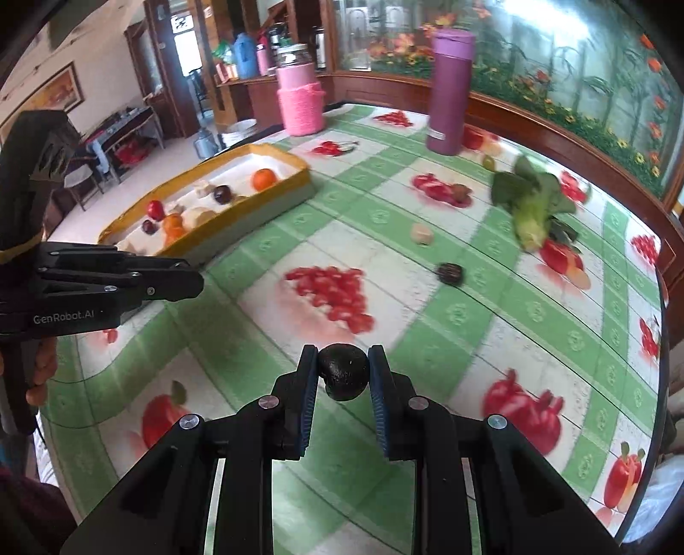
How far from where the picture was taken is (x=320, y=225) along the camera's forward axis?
0.916 feet

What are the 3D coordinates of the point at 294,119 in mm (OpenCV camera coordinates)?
(-83, -306, 411)

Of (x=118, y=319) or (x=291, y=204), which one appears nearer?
(x=118, y=319)

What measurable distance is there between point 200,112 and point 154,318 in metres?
4.804

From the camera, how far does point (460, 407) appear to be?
0.161 m

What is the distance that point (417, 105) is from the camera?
0.974 meters

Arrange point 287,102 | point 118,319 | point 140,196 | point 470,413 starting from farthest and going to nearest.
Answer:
1. point 140,196
2. point 287,102
3. point 470,413
4. point 118,319

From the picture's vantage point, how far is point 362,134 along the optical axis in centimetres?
42.7

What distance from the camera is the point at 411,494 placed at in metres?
0.129

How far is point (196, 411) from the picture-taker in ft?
0.552

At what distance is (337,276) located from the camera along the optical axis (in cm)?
23.6

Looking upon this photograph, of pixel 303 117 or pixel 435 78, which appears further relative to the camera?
pixel 303 117

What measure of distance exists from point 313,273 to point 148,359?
0.183 meters

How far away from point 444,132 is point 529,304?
294 millimetres

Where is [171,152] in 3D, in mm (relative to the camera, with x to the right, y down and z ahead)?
(-2151, -1690, 2532)

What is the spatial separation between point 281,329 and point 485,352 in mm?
168

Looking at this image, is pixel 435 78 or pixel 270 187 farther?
pixel 435 78

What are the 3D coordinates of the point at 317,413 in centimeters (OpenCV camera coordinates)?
(-1.6, 9.1, 16.9)

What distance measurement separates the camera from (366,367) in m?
0.112

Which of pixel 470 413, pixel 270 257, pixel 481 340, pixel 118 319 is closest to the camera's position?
pixel 118 319

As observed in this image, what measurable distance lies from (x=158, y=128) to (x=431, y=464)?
4164mm

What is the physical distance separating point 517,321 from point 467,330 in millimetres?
54

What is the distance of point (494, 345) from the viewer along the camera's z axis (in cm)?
18.6
